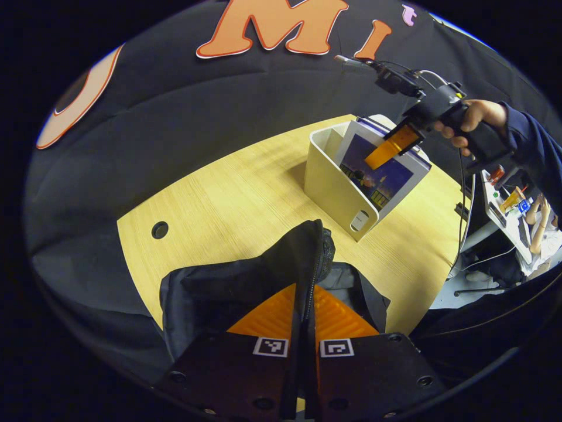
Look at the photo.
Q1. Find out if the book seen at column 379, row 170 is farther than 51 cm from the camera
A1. No.

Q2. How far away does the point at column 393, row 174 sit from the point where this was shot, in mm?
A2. 263 mm.

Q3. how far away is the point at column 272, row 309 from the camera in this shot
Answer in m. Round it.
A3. 0.10 m.

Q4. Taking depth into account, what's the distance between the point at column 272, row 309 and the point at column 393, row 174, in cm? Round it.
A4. 29 cm.

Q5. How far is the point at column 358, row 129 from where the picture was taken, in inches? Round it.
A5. 10 in.

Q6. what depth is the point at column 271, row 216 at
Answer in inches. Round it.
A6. 17 in.

